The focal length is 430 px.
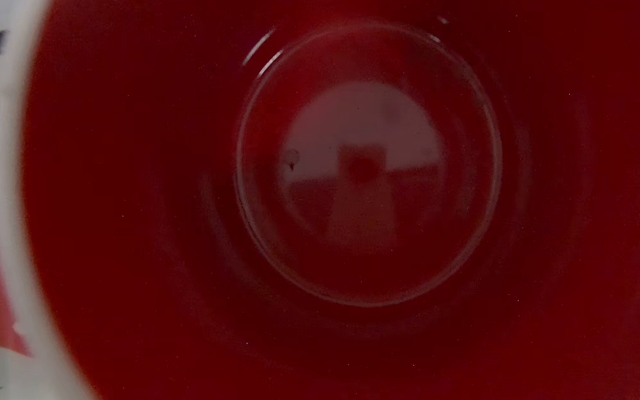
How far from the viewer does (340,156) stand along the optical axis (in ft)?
0.405

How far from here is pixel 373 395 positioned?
87 millimetres

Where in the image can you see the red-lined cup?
[364, 184]

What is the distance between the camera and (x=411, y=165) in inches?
4.77

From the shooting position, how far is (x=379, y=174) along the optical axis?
122 mm
